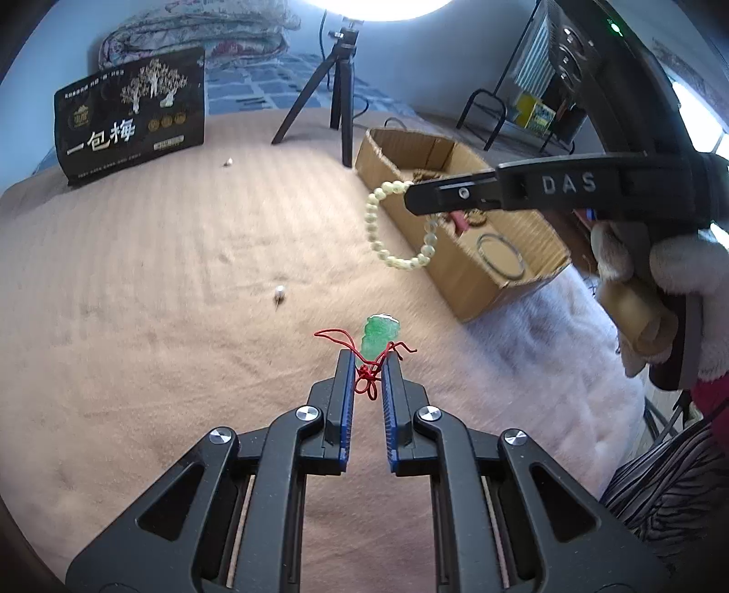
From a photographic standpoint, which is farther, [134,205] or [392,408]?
[134,205]

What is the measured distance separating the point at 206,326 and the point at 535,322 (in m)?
0.324

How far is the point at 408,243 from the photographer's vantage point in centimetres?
28.8

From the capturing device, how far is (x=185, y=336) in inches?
6.75

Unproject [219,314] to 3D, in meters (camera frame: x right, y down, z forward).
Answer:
(-0.110, 0.020, 0.190)

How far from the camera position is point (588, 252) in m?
1.189

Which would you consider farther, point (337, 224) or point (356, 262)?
point (337, 224)

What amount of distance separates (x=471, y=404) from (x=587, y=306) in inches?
11.47

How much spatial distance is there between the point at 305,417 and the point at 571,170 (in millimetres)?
108

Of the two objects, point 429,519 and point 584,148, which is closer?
point 429,519

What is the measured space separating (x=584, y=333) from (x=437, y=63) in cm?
196.5

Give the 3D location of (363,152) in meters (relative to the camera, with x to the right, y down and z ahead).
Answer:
(-0.003, -0.167, 0.317)

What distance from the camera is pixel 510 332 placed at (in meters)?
0.256

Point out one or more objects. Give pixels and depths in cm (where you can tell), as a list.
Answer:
- cardboard box (459, 278): 22.7 cm
- green jade pendant (380, 337)

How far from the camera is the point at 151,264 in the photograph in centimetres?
19.4

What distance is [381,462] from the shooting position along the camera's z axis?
159mm

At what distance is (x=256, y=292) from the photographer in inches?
8.27

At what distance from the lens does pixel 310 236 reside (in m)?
0.261
